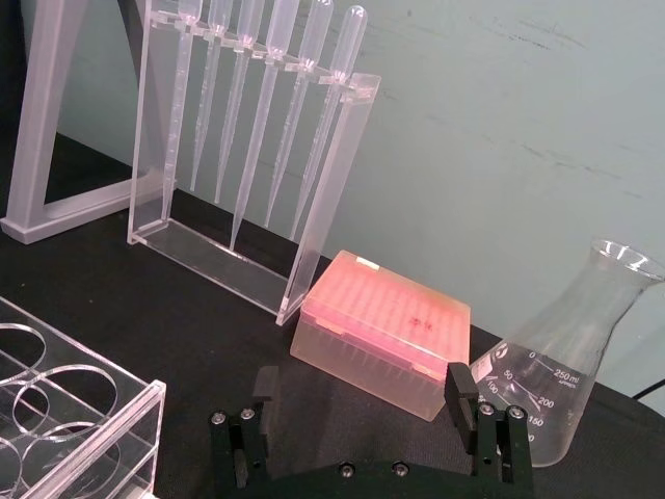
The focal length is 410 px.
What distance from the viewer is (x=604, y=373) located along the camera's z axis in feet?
2.274

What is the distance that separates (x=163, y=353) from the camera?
0.268m

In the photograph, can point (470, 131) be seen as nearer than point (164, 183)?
No

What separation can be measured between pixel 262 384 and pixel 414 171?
1.827 feet

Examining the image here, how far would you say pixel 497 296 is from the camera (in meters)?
0.704

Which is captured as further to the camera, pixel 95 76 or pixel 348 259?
pixel 95 76

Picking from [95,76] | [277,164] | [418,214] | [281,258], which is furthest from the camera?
[95,76]

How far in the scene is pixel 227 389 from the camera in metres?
0.261

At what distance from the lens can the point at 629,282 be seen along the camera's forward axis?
223 mm

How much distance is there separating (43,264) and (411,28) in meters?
0.534

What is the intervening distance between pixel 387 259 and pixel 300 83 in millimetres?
507

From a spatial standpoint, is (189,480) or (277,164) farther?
(277,164)

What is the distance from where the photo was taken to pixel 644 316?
62.7 centimetres

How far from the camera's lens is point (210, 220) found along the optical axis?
0.417 meters

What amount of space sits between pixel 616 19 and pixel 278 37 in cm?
47.7

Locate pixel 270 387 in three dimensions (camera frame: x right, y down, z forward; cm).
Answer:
(-2.2, 5.0, 14.9)

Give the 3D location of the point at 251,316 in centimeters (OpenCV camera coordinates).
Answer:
(-6.3, 5.2, 32.3)

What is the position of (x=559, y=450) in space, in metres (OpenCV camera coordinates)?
(0.152, 0.134, 0.270)

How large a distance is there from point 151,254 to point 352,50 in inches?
9.06

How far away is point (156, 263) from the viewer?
33.8 centimetres

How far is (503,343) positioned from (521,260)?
41.7 cm

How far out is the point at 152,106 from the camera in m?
0.299

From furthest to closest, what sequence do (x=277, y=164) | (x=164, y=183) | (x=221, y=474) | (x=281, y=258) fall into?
(x=281, y=258) > (x=164, y=183) > (x=277, y=164) > (x=221, y=474)
